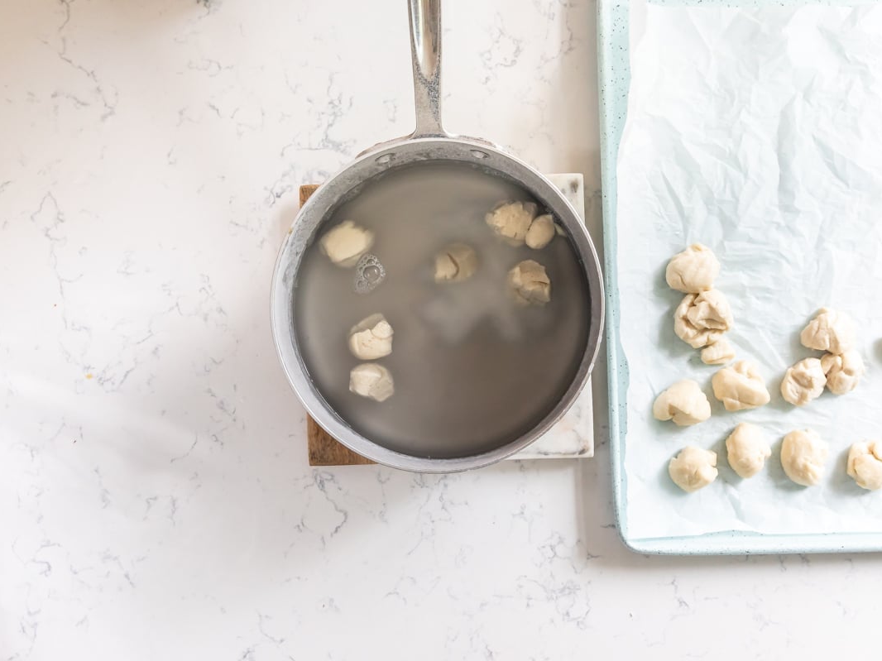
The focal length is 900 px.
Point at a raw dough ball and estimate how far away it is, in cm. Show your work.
Position in the image: (683, 404)
Edge pixels: (654, 404), (707, 404)
Size in the image = 707 - 654 = 53 px
Actual size: about 3.4 cm
Distance from the camera = focal length * actual size / size in the image = 900 * 3.4 / 53 = 57.7 cm
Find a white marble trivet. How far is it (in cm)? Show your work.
Position in the image: (581, 410)
Edge pixels: (565, 457), (575, 174)
Size in the image = sqrt((575 - 565)^2 + (457 - 174)^2) = 283 px
Actual size: about 17.7 cm
Distance from the camera = focal length * actual size / size in the image = 900 * 17.7 / 283 = 56.3 cm
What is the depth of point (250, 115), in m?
0.600
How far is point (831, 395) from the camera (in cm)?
57.7
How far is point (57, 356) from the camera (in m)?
0.607
